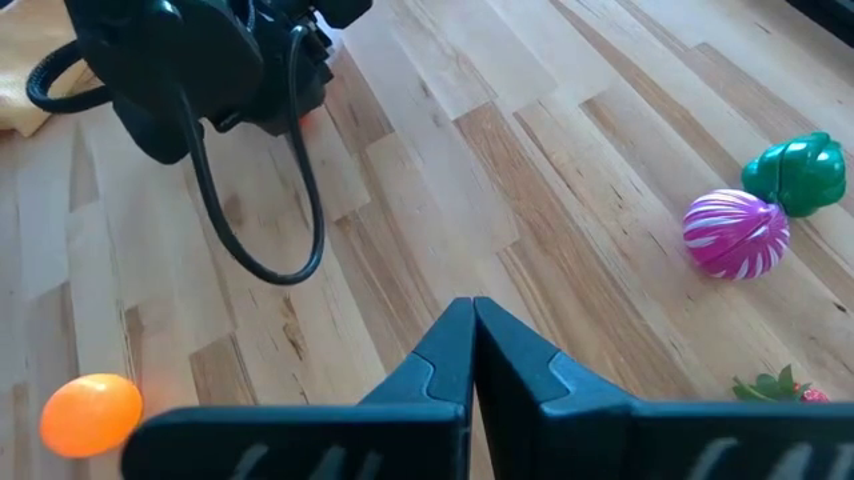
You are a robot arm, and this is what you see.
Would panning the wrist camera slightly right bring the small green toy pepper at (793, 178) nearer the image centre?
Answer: yes
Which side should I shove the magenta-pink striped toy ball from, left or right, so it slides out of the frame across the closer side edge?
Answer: left
